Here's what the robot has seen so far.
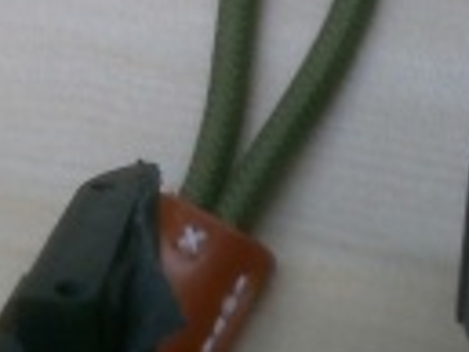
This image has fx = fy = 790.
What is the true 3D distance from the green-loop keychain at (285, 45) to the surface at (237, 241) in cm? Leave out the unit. 4.0
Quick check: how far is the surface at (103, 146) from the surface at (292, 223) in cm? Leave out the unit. 3.9
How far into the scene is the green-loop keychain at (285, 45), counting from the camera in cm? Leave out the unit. 14.7
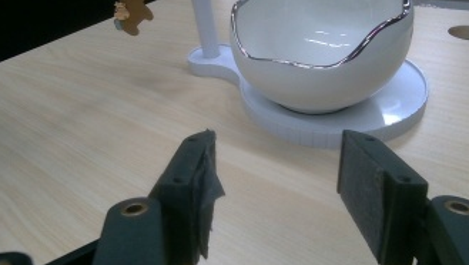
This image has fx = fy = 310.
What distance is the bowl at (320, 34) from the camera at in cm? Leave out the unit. 27.7
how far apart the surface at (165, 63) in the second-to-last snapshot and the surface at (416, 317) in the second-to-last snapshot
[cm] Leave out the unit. 6.5
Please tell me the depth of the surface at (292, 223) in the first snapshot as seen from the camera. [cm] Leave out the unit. 14.1
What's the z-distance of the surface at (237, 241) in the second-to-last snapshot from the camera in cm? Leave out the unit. 12.9
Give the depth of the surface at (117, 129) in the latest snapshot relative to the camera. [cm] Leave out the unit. 29.2
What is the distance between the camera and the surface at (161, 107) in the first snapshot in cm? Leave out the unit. 15.0
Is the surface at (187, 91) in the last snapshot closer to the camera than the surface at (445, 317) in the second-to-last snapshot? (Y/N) N
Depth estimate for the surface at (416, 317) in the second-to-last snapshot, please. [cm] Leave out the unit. 13.5
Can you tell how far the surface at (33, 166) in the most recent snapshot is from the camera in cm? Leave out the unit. 26.4
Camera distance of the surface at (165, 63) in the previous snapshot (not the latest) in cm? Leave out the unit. 15.1
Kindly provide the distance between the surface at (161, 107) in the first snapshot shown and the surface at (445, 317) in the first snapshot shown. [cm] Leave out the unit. 6.4
